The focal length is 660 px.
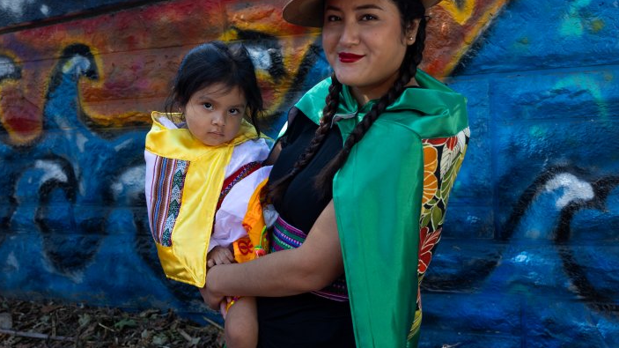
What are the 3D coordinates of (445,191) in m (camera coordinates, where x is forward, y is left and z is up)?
(1.80, -0.37, -0.05)

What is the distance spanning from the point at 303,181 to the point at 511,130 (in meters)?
1.87

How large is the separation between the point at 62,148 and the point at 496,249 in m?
2.99

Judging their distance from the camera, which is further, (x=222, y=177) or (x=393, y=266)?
(x=222, y=177)

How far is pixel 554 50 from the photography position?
3.22 metres

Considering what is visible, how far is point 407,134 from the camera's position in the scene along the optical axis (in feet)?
5.38

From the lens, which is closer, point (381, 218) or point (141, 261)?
point (381, 218)

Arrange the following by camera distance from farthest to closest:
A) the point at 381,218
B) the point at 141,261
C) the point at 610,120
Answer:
the point at 141,261
the point at 610,120
the point at 381,218

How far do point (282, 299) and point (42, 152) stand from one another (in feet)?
10.9

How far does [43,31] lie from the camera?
4.53 metres

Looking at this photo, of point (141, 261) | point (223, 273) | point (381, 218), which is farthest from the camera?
point (141, 261)

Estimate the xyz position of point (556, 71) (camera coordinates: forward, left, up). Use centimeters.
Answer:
(324, -122, 51)

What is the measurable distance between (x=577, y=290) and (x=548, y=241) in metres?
0.28

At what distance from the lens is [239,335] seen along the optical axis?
1.98 metres

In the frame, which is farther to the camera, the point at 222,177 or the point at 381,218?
the point at 222,177

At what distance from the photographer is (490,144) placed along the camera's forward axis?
11.2ft

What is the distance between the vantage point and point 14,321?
4.67 m

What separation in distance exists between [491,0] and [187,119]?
5.94ft

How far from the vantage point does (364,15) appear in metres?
1.77

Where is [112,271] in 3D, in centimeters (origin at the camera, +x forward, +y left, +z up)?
(454, 135, -67)

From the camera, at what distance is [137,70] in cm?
422

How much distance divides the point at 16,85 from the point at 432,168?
12.7 ft

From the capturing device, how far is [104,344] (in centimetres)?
423
